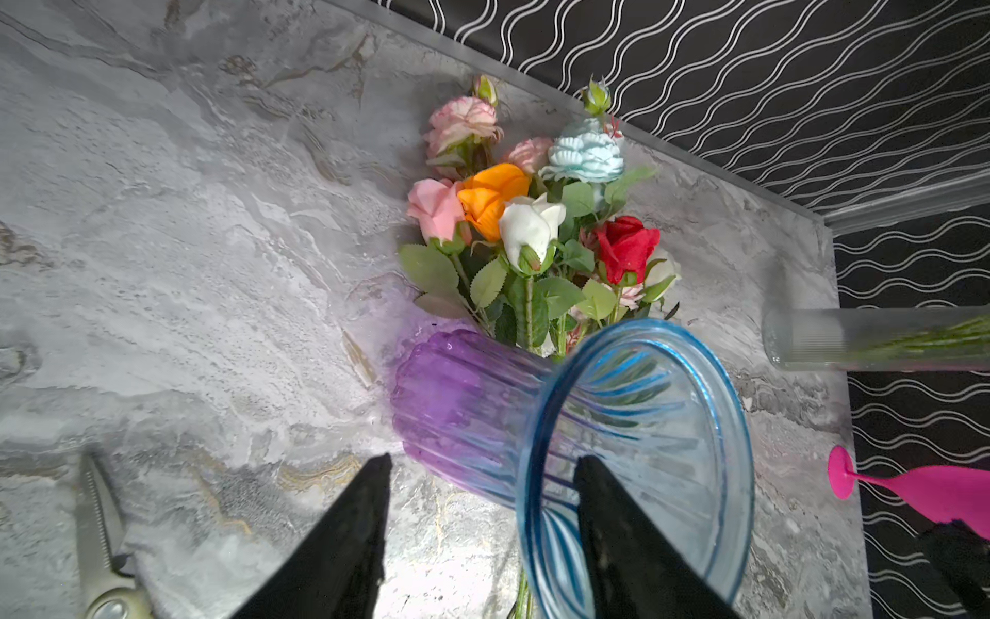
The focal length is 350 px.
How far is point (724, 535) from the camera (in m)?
0.122
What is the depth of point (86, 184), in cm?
22.7
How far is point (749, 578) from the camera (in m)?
0.439
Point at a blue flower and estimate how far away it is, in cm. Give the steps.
Position in the image: (586, 158)
Endpoints: (551, 147), (619, 152)
Span in pixels = √((619 - 551)² + (152 - 147)²) = 68 px
True span ≈ 5.8 cm
Distance from the camera = focal length · true span / span in pixels = 350 · 5.8 / 68 = 29.9 cm
